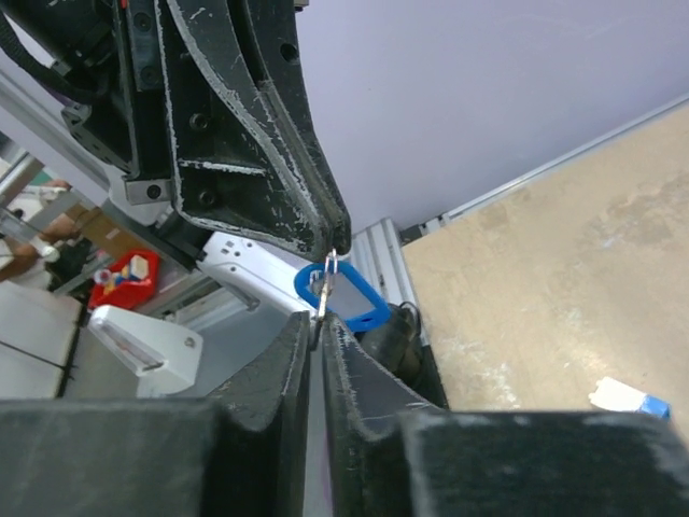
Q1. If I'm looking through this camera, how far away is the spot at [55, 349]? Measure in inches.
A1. 106.9

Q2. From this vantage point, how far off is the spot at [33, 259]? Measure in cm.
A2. 146.2

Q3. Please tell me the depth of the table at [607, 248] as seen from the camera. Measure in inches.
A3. 23.6

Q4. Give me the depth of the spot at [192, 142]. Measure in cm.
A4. 18.0

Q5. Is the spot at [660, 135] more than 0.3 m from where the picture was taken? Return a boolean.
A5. True

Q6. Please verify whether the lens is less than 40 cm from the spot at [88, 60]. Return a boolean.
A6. True

